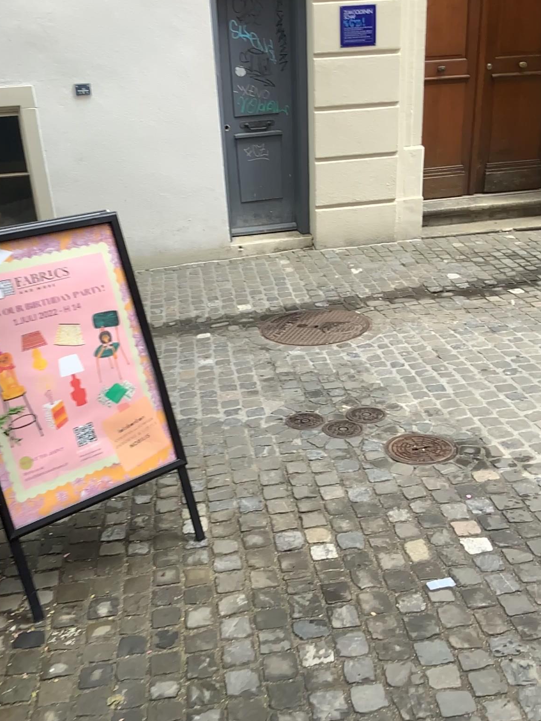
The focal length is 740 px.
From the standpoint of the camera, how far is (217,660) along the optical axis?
6.69ft

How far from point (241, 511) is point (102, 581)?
57 centimetres

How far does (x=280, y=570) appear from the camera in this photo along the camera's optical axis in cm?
240

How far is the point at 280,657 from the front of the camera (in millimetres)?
2040

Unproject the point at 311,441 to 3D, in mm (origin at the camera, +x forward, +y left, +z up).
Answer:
(3219, -178, -353)

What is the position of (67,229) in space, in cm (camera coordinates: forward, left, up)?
(234, 64, 41)

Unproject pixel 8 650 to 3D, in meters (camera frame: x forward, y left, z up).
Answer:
(2.14, 0.76, -0.84)

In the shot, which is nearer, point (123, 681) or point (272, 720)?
point (272, 720)

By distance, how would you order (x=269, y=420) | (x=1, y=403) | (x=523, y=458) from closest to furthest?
(x=1, y=403) < (x=523, y=458) < (x=269, y=420)

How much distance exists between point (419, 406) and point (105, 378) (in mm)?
1647

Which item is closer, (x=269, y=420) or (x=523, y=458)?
(x=523, y=458)

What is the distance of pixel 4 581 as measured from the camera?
2.46 meters

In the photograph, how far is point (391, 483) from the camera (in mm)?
2853

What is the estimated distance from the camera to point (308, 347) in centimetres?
437

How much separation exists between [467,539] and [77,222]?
1.65 meters

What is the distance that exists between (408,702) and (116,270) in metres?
1.55

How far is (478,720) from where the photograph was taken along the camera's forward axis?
1.79 meters

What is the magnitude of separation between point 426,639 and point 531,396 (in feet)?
5.74

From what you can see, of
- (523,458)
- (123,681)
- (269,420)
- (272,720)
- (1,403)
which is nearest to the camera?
(272,720)

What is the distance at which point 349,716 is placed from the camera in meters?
1.83

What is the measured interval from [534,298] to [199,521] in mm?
3109

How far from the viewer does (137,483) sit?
2.45m
